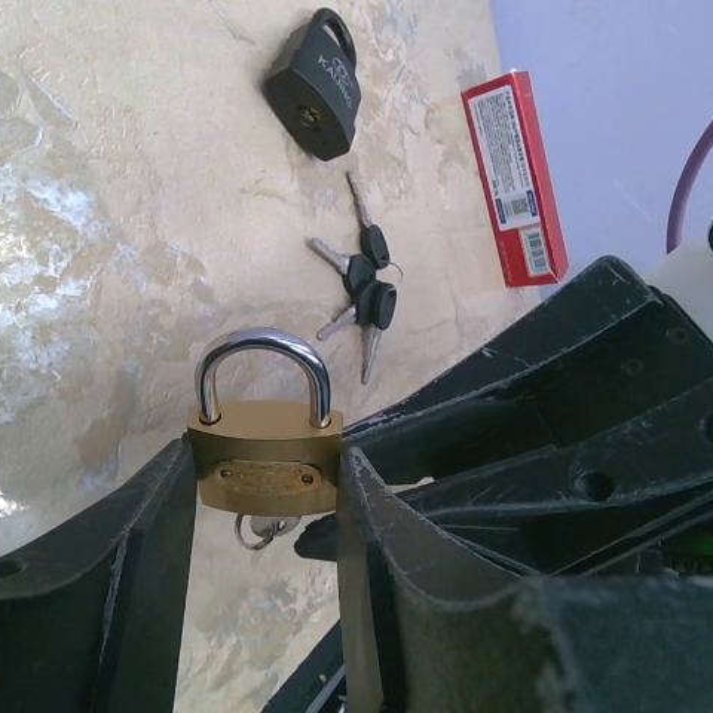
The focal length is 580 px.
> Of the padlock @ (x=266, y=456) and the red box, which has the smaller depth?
the padlock
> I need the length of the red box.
18.4 cm
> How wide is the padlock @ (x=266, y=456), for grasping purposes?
3.6 cm
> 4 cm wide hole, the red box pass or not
no
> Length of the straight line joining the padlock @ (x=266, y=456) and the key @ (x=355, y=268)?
23.2 cm
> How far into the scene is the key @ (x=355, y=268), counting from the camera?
34.8 cm
